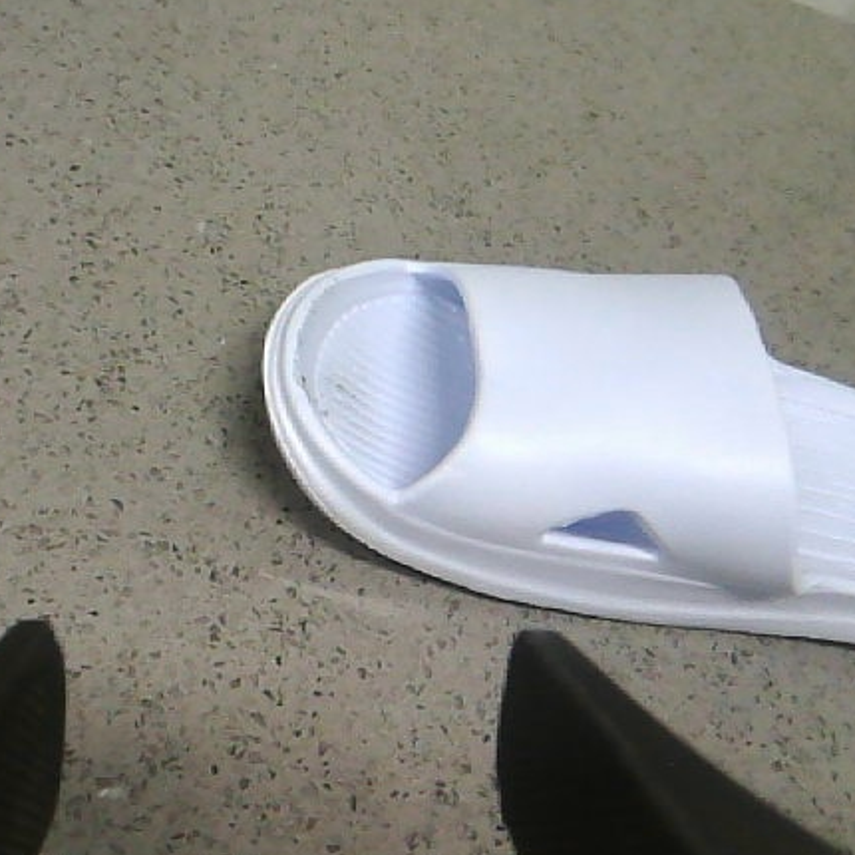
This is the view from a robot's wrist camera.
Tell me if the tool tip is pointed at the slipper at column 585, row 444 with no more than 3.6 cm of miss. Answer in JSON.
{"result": false}
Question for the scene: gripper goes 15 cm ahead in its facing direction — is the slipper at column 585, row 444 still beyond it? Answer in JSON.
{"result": false}
